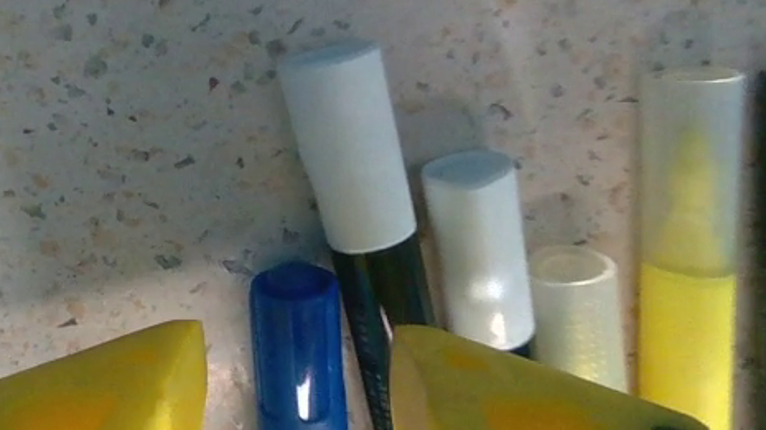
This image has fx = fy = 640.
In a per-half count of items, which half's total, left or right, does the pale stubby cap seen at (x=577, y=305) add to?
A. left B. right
B
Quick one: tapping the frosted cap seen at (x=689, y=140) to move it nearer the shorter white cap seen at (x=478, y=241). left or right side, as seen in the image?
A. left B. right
B
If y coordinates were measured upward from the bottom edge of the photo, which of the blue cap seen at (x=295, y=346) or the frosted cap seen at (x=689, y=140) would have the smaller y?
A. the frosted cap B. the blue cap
B
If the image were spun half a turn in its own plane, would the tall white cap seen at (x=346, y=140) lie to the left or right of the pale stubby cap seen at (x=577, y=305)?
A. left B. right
B
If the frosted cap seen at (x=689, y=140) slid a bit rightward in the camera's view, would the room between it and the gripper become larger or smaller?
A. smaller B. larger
B
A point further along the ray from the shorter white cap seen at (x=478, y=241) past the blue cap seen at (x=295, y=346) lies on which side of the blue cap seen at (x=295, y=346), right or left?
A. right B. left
B
